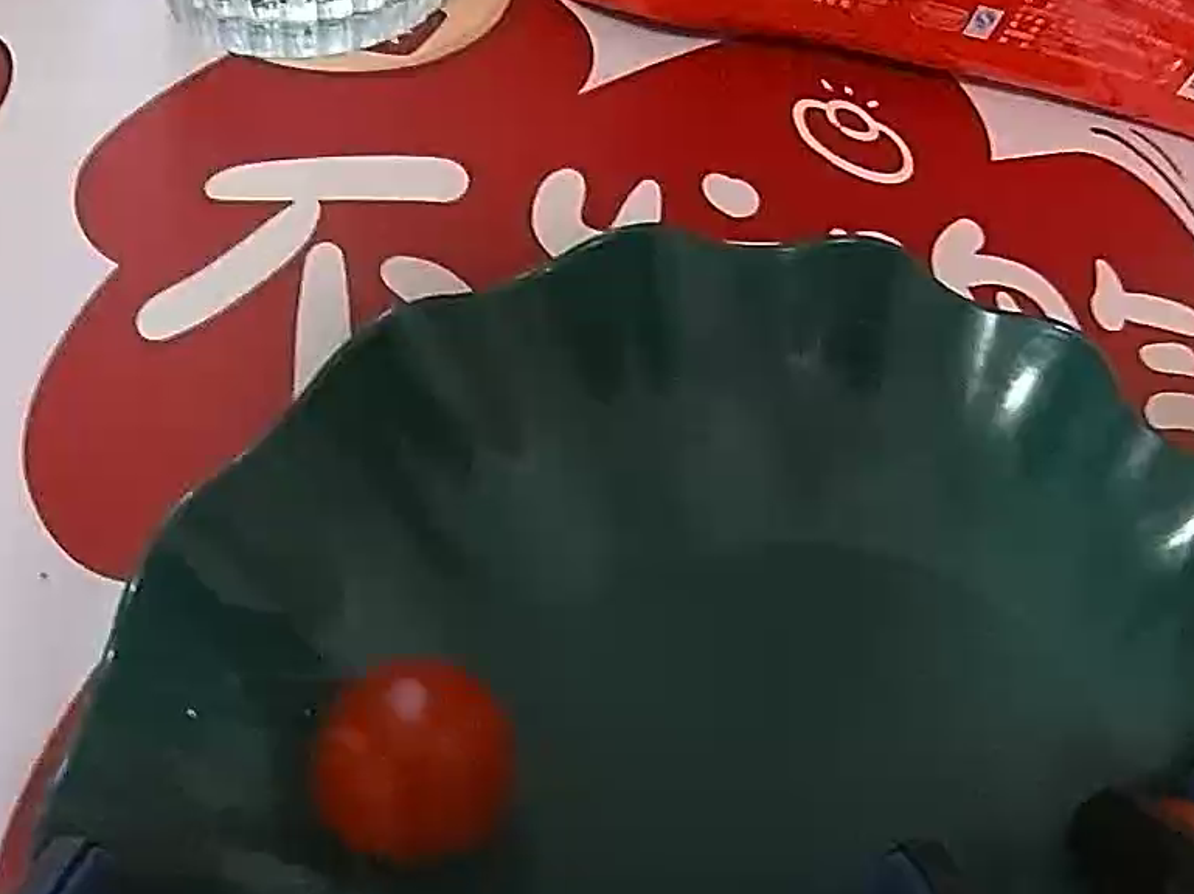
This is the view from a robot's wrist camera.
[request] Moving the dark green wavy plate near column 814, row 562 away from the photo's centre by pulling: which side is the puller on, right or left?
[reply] right
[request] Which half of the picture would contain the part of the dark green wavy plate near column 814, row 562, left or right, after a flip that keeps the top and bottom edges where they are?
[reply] left
